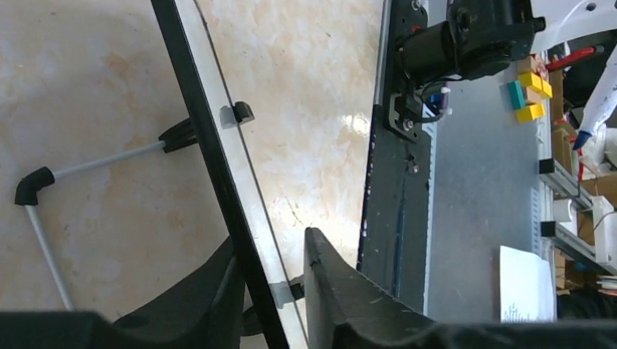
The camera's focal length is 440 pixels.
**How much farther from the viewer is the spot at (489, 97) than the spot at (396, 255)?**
Roughly 0.255 metres farther from the camera.

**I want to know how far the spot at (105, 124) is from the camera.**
0.272 metres from the camera.

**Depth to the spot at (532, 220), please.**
It's 0.804 metres away.

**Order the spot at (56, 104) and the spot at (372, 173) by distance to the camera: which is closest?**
Should be the spot at (56, 104).

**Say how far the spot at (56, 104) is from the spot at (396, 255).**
~0.368 metres

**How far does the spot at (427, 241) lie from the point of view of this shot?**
Estimated at 0.536 metres.

